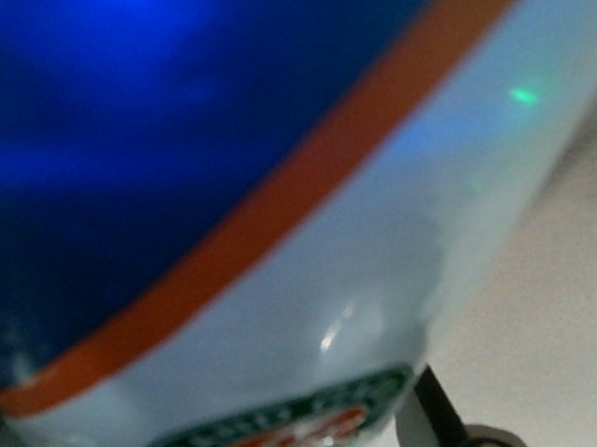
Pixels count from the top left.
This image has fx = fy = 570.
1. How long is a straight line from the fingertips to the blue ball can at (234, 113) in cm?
8.7
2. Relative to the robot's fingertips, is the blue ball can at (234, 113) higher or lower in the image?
higher
